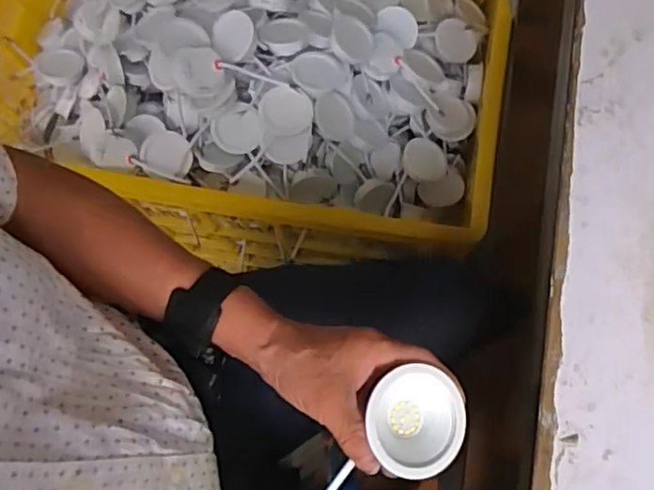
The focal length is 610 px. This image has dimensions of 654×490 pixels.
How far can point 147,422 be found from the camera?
362 millimetres

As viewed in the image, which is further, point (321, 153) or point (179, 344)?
point (321, 153)

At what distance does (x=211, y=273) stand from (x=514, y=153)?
879 mm

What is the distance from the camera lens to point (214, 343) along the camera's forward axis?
1.372 ft

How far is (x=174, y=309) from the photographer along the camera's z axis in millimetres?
414

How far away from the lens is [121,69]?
93.9cm

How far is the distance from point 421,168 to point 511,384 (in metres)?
0.447

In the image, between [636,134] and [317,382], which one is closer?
[317,382]

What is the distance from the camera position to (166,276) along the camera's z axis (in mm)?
420

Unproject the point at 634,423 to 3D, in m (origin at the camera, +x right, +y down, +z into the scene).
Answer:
(0.212, 0.123, 0.411)

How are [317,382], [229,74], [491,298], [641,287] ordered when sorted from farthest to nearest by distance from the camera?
[491,298] → [229,74] → [641,287] → [317,382]

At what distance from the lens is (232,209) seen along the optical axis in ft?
2.829

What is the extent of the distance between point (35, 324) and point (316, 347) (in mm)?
166

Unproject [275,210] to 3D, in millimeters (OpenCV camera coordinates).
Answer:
(-70, -47, 842)

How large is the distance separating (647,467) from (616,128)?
25.1cm

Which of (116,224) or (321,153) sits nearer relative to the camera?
(116,224)

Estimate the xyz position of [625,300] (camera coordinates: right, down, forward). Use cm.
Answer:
(21.6, 4.1, 43.4)

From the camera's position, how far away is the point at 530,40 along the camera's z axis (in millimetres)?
1246

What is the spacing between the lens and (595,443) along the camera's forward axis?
40.8 centimetres

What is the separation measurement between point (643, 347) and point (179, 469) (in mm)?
324

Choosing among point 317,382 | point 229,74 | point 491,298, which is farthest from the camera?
point 491,298

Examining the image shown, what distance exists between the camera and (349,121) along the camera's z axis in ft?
2.921

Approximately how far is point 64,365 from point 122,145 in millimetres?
612
